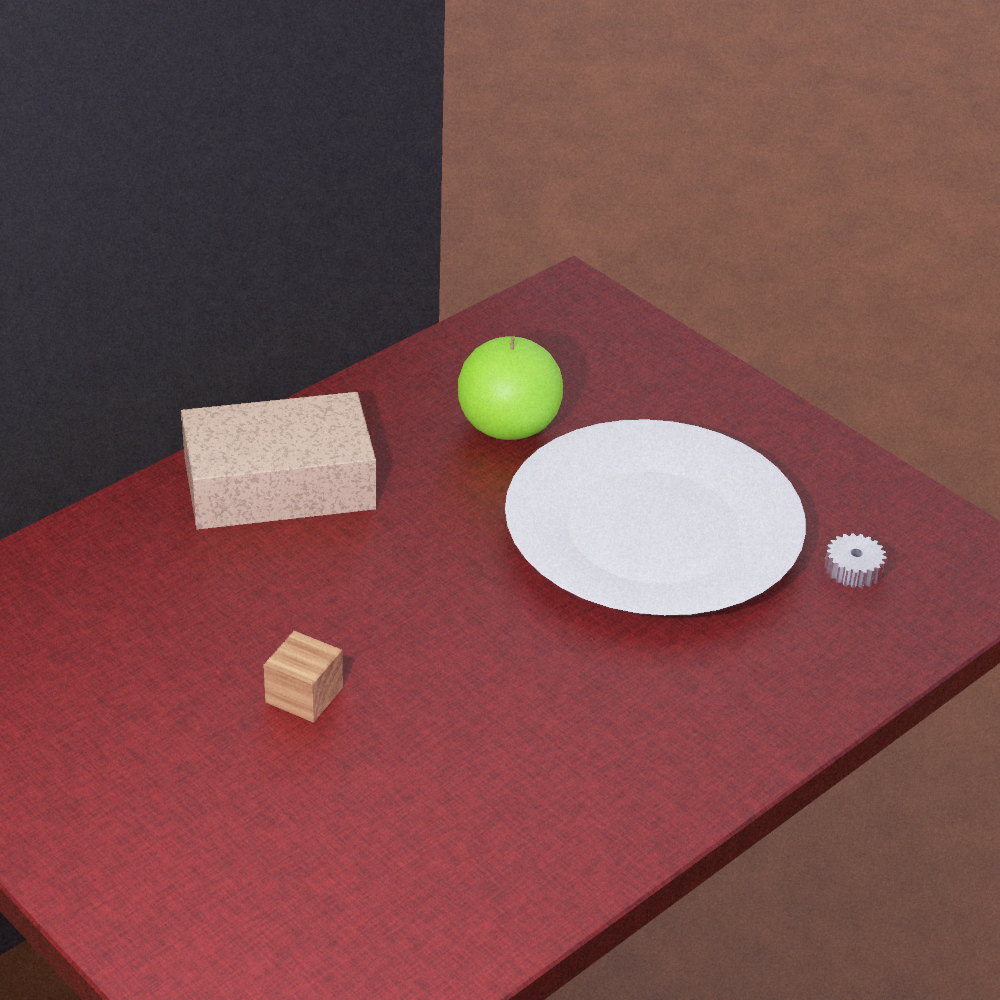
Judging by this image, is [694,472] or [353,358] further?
[353,358]

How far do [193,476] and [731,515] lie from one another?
38.6cm

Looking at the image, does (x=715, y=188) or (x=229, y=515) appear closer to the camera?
(x=229, y=515)

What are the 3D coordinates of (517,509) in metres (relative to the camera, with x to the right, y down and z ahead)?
(0.012, 0.007, 1.569)

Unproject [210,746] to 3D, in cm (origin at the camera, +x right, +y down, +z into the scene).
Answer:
(-18.5, 15.7, 140.5)

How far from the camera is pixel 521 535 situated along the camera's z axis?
154.7cm

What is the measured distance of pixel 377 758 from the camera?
1401mm

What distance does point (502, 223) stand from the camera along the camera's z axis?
308.6cm

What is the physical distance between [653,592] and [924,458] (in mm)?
1275

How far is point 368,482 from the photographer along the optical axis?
5.148ft

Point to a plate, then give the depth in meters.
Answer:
(655, 517), 1.585 meters

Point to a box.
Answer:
(278, 460)

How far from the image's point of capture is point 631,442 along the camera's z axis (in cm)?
163.7

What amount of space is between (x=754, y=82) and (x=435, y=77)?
5.294ft

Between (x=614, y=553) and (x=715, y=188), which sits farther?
(x=715, y=188)

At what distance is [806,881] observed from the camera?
86.30 inches

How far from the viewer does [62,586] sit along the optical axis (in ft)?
4.969

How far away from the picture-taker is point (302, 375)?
1.968 meters

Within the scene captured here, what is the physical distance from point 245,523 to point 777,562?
0.377m
